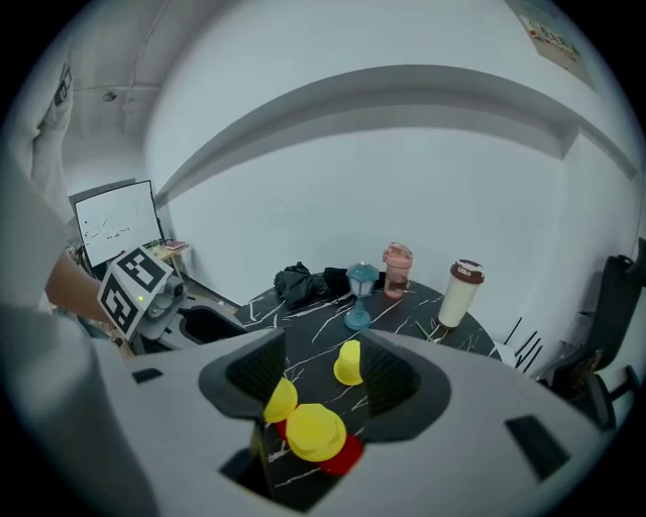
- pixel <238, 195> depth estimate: 35.6 inches
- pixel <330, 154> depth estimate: 22.9 inches
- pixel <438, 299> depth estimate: 18.1 inches
